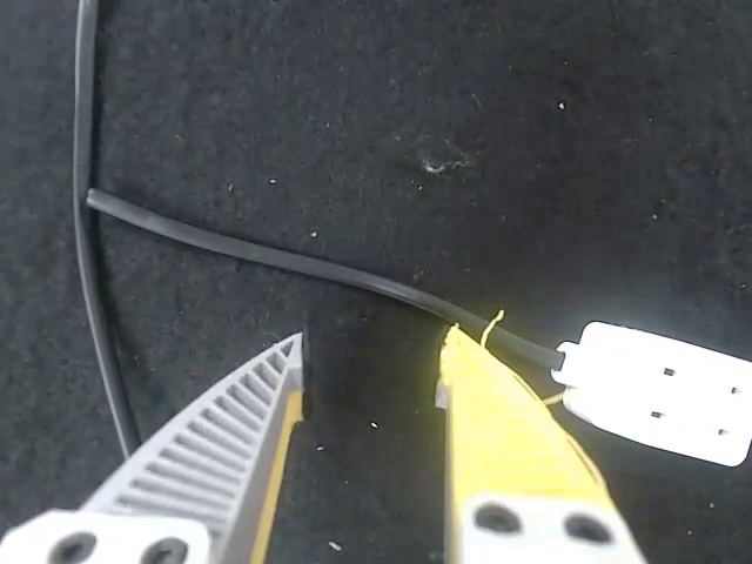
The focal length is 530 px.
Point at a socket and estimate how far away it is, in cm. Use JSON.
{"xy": [657, 394], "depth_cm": 14.2}
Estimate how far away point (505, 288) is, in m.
0.15
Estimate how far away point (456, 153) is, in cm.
15.3
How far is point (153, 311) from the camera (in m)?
0.14
